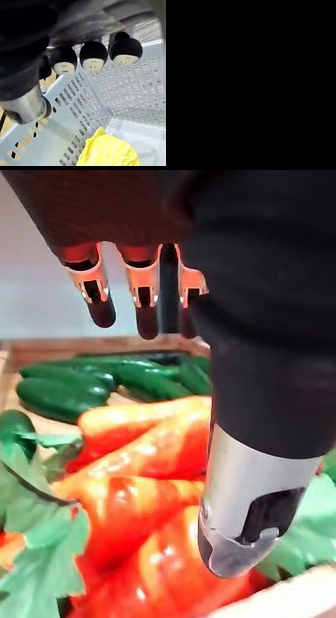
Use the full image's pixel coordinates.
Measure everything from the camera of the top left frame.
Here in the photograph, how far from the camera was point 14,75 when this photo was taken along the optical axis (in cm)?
5.9

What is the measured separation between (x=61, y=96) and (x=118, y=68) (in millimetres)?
119

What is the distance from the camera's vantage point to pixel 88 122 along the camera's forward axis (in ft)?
1.112

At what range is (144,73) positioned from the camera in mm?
281

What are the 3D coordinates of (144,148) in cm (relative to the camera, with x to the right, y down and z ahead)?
(11.8, 12.8, 32.5)

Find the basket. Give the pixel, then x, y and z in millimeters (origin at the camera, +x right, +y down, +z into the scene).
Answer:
[135,94], at (102, 22, 319)

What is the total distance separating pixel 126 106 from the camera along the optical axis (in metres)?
0.352

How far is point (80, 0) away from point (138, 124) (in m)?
0.344

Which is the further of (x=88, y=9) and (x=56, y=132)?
(x=56, y=132)

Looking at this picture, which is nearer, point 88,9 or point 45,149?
point 88,9

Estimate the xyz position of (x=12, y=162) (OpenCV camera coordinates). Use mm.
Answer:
(-98, 111, 208)

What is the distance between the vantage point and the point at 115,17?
7.2 centimetres

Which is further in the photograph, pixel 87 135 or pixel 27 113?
pixel 87 135

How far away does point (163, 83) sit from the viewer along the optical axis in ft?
0.909

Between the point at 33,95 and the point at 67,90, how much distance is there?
0.711 ft

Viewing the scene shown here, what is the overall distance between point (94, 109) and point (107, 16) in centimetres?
29.9

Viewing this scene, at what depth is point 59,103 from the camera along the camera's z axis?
280 millimetres

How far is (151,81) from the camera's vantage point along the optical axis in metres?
0.285
